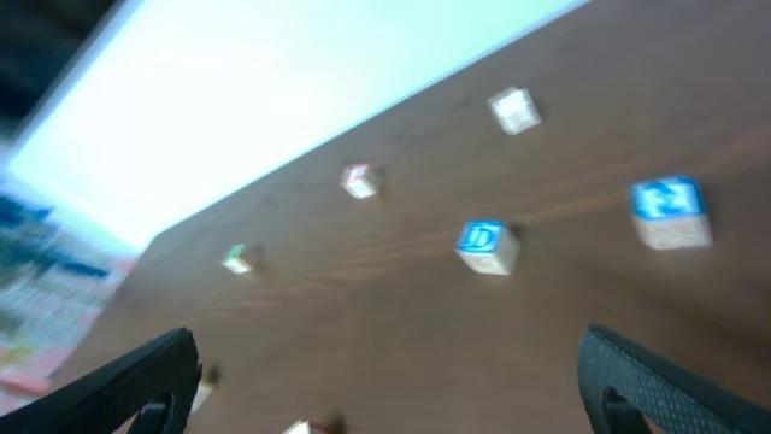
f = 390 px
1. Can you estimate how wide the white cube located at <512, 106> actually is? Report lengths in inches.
1.4
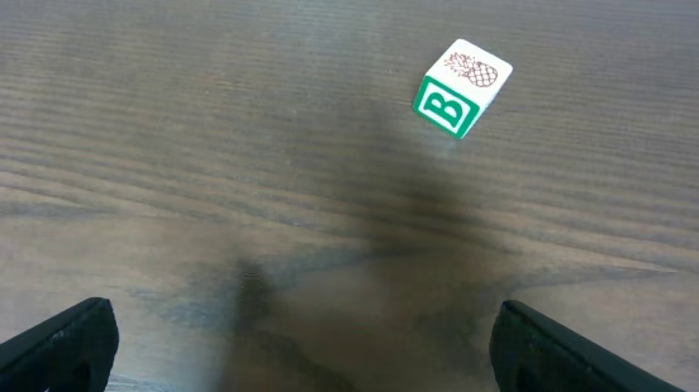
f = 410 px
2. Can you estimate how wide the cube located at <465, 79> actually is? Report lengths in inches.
1.2
